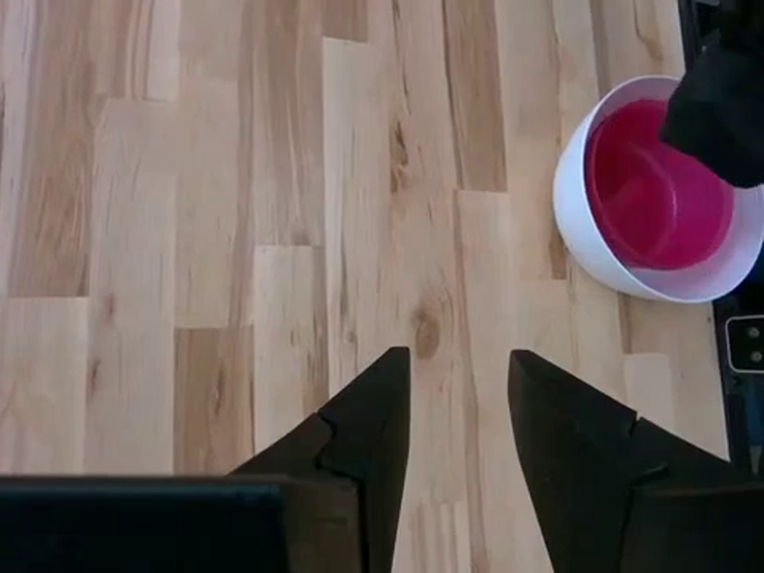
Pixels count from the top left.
Does reaching the white bowl located at (691,285) mean moving the hand left or right?
(a) right
(b) left
Answer: a
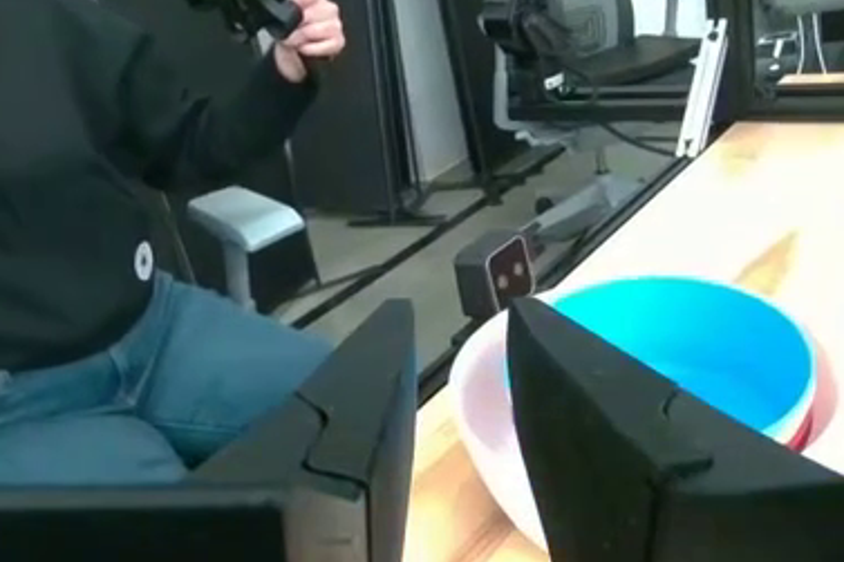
Does reaching the blue bowl located at (697,330) mean moving the hand left or right?
(a) right
(b) left
Answer: a
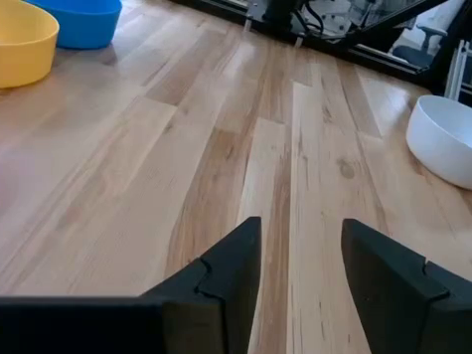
Does reaching the yellow bowl located at (7,30) mean moving the hand left or right?
(a) right
(b) left
Answer: b
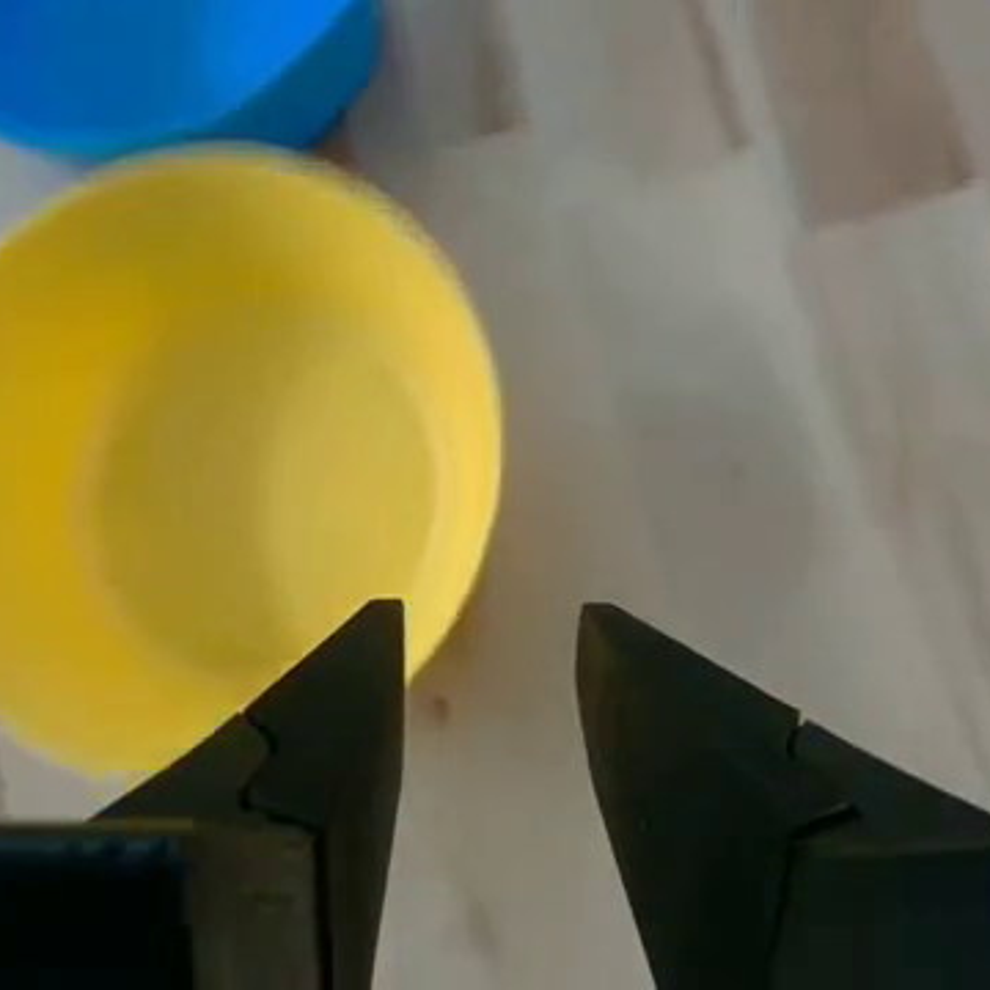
Does reaching the blue bowl located at (92,78) mean moving the hand left or right?
(a) left
(b) right
Answer: a
